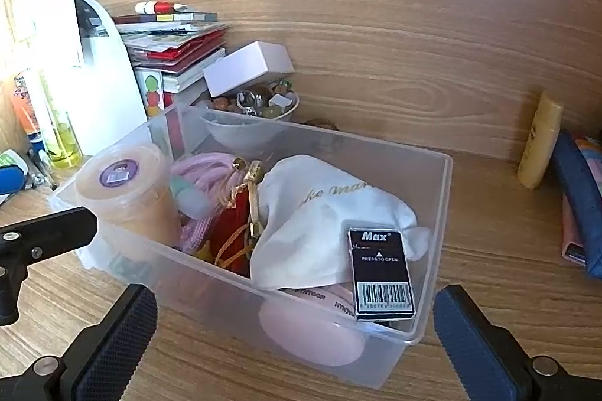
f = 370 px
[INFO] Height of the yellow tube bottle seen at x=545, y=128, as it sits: 0.10 m
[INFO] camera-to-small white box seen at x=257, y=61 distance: 0.34 m
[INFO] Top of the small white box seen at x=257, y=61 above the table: 0.12 m
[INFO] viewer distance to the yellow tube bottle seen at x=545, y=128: 0.29 m
